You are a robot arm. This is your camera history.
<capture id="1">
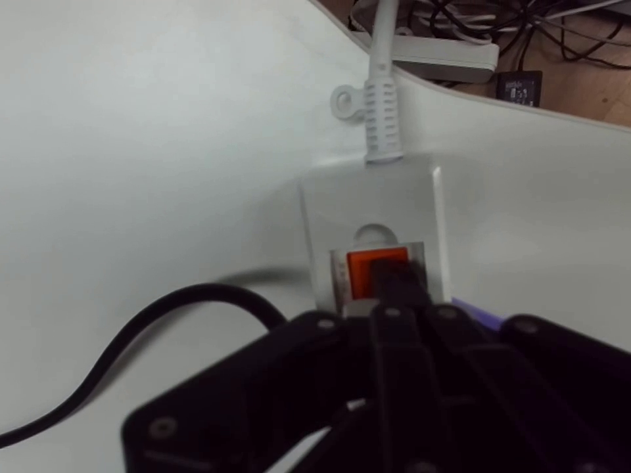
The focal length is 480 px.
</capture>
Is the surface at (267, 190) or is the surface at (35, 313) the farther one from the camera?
The surface at (35, 313).
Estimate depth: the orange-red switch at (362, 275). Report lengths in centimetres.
17 centimetres.
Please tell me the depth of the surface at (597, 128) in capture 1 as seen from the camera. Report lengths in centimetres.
19 centimetres.
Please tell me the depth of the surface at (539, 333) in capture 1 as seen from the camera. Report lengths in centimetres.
12 centimetres.
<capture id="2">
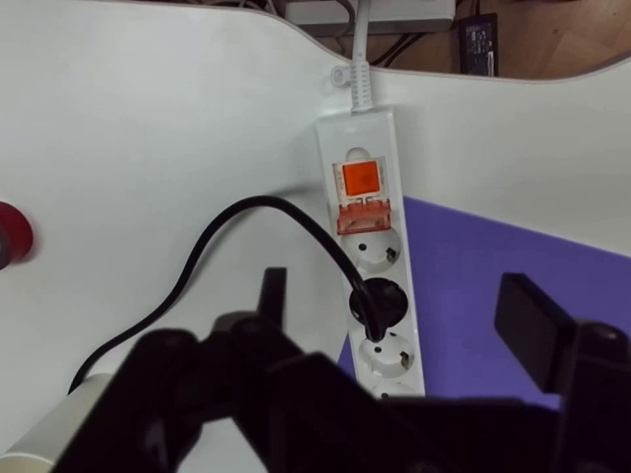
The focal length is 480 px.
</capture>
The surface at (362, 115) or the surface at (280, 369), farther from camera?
The surface at (362, 115).
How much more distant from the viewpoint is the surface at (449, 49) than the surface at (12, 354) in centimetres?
57 centimetres.
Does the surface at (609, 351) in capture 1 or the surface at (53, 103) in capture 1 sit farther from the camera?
The surface at (53, 103) in capture 1.
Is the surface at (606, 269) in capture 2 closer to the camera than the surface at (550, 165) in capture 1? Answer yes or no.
No.
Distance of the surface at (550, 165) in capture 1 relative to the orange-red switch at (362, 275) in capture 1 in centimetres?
9 centimetres.
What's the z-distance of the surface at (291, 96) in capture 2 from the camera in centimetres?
33 centimetres.
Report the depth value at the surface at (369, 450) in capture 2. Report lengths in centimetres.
7 centimetres.
